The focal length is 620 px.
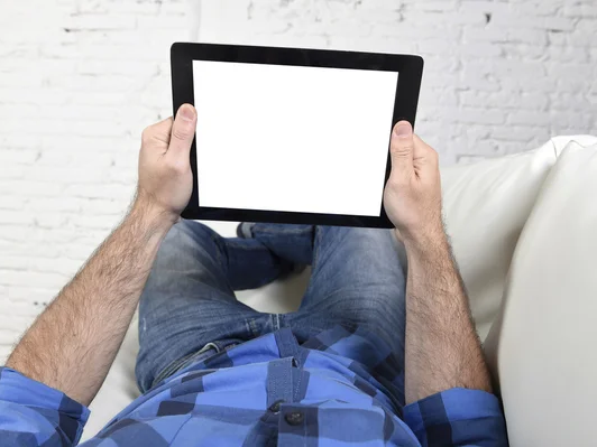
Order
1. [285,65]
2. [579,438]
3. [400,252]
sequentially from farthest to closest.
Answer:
[400,252] → [285,65] → [579,438]

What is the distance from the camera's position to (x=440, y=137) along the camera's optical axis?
1973 mm

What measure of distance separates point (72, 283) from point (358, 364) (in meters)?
0.41

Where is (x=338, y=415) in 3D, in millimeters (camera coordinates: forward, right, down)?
(643, 42, 200)

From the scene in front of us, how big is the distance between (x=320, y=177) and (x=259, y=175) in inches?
3.3

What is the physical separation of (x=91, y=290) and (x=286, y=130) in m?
0.34

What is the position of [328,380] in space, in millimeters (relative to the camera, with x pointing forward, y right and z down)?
(753, 36, 192)

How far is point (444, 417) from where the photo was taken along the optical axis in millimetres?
758

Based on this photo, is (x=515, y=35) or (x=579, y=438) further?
(x=515, y=35)

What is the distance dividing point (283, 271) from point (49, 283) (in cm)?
108

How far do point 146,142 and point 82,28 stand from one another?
1277 millimetres

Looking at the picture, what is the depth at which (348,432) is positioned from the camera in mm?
633

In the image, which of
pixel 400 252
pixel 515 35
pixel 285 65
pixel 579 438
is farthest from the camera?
pixel 515 35

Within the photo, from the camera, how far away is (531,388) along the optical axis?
0.64 metres

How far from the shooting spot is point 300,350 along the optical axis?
834 mm

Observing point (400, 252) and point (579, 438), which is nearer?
point (579, 438)

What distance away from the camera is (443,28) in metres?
1.90

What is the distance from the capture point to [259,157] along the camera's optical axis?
2.74 ft

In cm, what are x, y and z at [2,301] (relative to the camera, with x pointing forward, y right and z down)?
(201, -97, 26)

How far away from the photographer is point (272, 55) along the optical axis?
76 centimetres

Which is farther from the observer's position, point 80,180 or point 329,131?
point 80,180

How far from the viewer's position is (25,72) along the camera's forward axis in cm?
193

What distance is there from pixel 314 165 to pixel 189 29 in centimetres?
125
